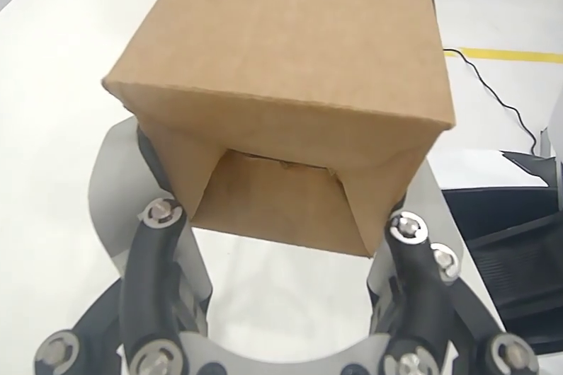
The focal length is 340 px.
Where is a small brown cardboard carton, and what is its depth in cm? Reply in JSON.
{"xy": [282, 80], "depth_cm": 7.9}
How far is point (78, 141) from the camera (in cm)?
35.5
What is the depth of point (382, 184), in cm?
9.6
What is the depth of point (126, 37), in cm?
50.2
